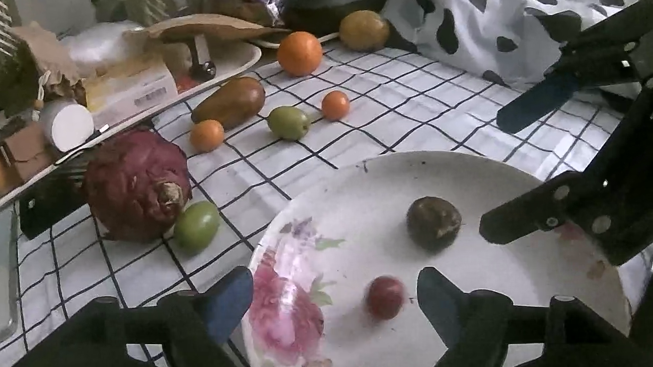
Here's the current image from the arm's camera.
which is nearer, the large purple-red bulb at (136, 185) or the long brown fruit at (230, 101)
The large purple-red bulb.
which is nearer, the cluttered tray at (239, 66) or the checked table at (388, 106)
The checked table.
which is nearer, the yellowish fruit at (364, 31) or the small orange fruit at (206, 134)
The small orange fruit.
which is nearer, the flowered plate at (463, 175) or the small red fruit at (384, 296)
The small red fruit.
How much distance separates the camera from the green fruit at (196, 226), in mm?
229 millimeters.
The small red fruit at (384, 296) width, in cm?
2.1 centimeters.
